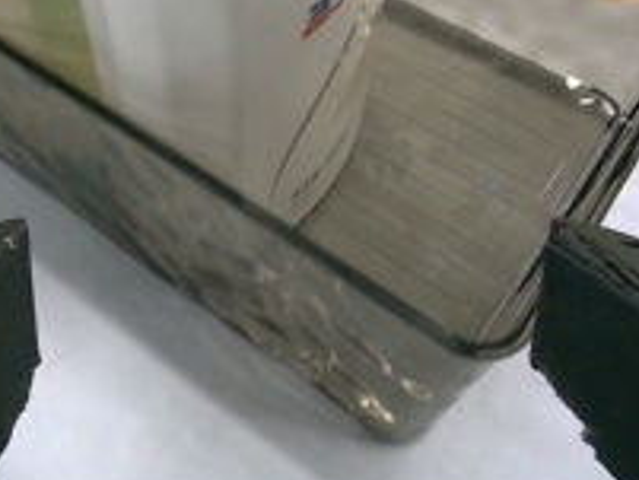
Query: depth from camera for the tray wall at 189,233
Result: 0.166 metres.
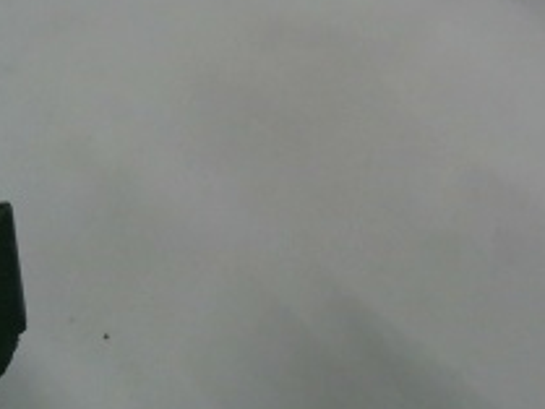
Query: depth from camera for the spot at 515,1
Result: 0.191 metres.
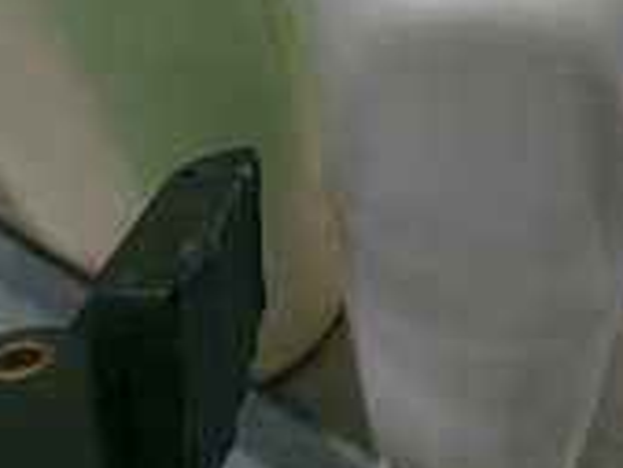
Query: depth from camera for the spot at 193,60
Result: 0.152 metres.
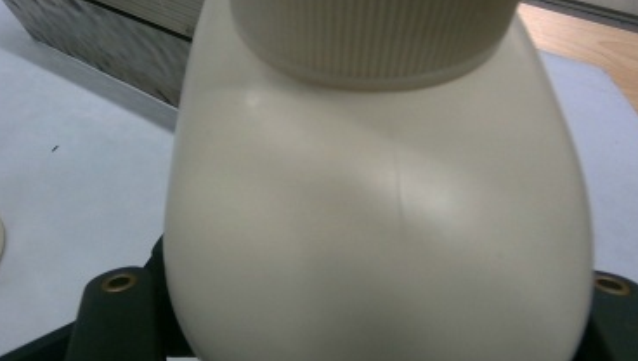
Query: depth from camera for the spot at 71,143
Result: 0.264 metres.
